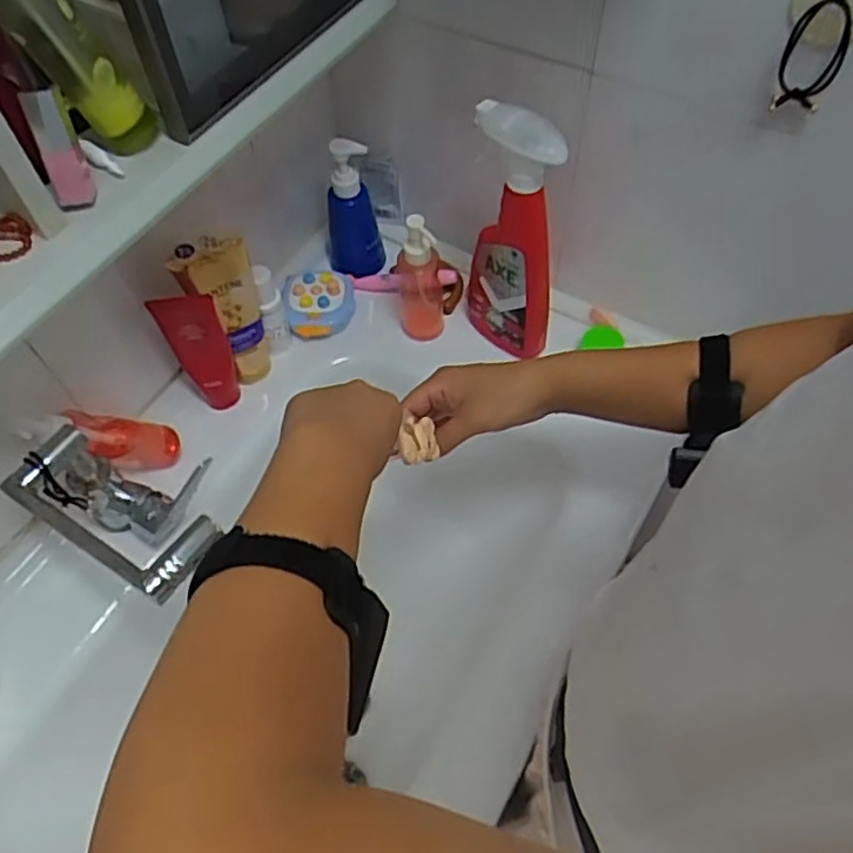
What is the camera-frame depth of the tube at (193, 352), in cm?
72.7
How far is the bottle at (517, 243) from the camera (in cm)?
71.4
